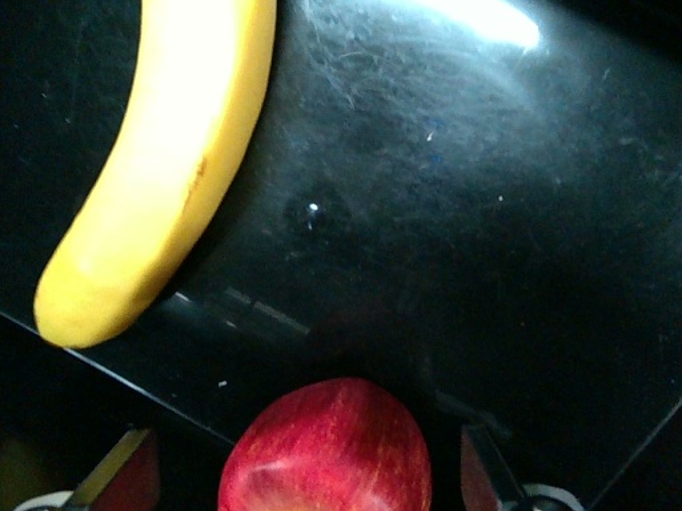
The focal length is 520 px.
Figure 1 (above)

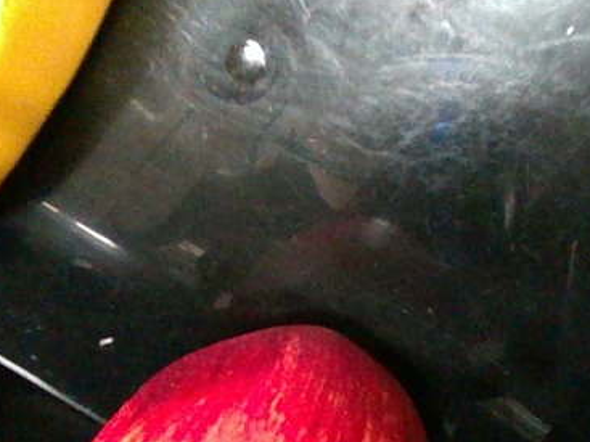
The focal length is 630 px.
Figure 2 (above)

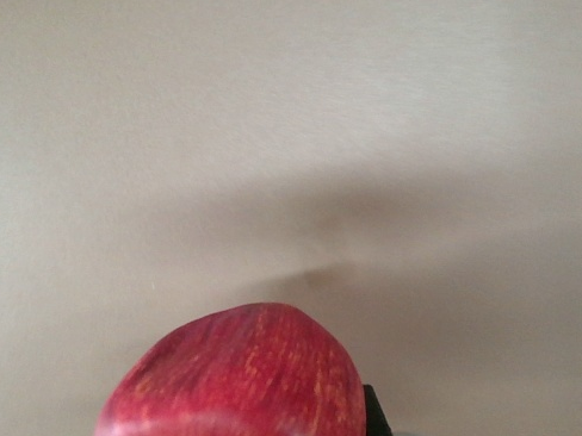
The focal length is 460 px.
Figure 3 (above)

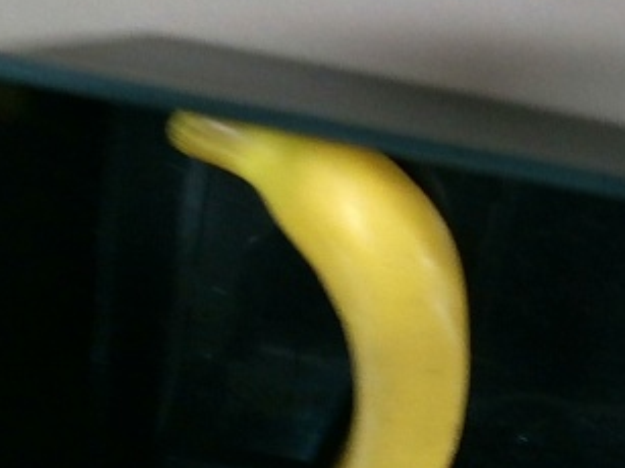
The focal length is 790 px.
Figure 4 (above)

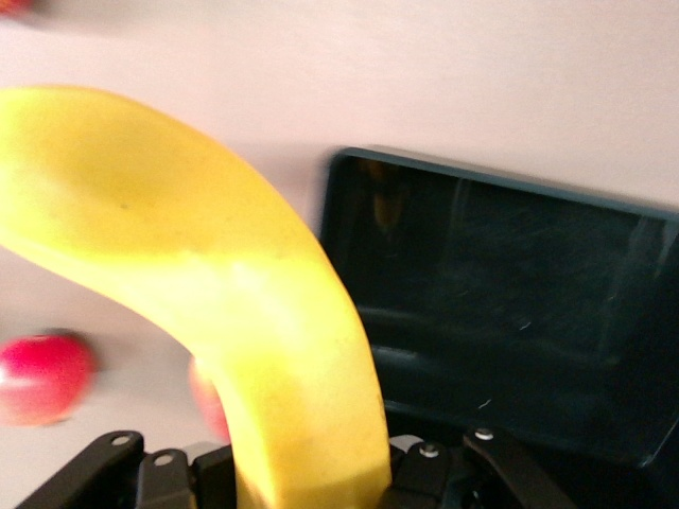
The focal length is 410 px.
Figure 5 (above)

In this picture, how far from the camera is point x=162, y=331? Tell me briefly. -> 14.8 inches.
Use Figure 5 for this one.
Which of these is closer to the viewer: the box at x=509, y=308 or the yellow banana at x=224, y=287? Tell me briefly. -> The yellow banana.
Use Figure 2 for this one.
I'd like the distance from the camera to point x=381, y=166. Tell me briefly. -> 5.4 inches or so.
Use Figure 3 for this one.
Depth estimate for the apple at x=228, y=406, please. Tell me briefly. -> About 3.6 inches.
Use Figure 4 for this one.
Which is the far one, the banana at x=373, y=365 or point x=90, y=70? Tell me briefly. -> My answer is the banana at x=373, y=365.
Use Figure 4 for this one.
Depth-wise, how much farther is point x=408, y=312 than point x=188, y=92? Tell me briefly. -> Just about 3.5 inches.
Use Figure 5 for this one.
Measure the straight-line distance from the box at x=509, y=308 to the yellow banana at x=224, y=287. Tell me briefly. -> Looks like 10.8 inches.
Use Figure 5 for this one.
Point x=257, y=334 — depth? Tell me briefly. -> That's 3.9 inches.
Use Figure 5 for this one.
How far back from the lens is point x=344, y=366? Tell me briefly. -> That's 4.2 inches.
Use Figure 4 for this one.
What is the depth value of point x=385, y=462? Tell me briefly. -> About 9.3 inches.
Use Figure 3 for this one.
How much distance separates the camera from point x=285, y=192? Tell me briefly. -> Depth: 8.4 inches.
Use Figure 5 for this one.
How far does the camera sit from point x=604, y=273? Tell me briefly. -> Looks like 11.9 inches.
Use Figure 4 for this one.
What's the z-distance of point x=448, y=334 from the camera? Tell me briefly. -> 8.7 inches or so.
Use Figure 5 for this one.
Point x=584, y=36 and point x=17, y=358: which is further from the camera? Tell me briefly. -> Point x=17, y=358 is further.
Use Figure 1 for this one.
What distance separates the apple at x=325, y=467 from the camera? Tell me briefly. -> About 5.9 inches from the camera.
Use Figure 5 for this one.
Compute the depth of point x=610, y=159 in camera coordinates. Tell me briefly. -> Around 10.8 inches.
